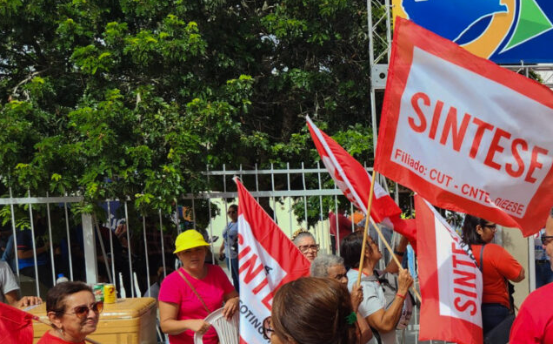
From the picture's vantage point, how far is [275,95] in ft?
29.9

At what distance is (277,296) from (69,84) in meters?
7.41

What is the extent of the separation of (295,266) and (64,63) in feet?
18.5

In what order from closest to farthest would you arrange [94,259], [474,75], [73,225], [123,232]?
[474,75] → [94,259] → [73,225] → [123,232]

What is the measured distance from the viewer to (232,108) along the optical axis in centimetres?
745

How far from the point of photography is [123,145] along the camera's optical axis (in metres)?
6.54

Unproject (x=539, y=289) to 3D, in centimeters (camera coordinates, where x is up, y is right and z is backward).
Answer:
(-46, 104, -263)

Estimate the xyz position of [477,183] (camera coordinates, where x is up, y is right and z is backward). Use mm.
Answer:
(-64, 1149, -3856)

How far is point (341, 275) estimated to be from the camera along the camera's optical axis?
416 centimetres

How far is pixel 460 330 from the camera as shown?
447 centimetres

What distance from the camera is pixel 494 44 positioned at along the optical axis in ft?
22.5

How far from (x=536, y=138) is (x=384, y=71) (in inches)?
106

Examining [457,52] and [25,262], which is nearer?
[457,52]

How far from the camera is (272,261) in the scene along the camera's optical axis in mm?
4507

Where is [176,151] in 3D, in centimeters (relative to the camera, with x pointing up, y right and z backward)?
(18, -90, -635)

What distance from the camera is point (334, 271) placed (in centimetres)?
413

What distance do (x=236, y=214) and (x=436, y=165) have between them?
12.0ft

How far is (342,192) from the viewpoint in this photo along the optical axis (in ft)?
17.6

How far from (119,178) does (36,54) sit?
12.0 ft

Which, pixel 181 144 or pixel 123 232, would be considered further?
pixel 123 232

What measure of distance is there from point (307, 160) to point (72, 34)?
3.15 metres

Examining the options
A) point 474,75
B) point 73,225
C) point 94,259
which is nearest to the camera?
point 474,75
